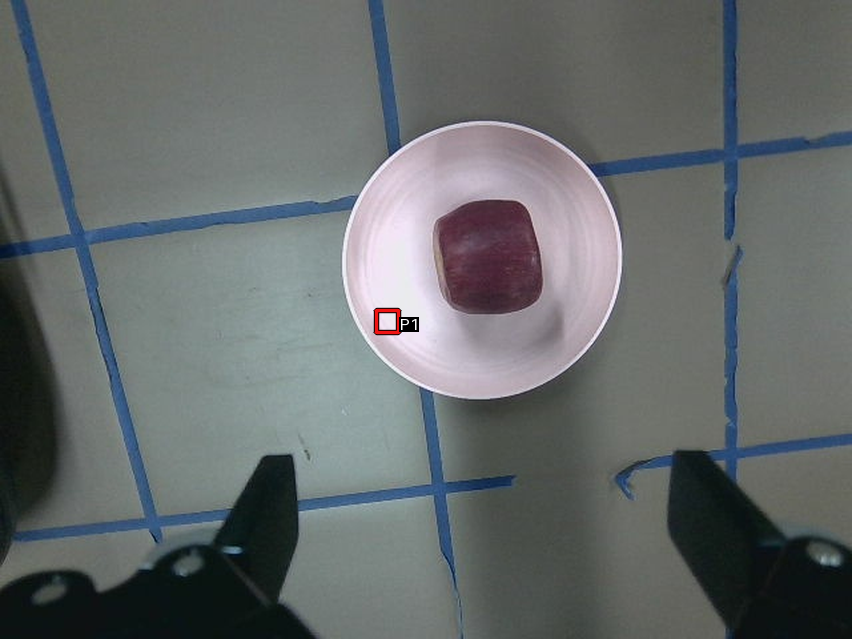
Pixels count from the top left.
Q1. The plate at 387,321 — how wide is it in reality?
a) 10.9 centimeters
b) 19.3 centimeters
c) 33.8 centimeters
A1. b

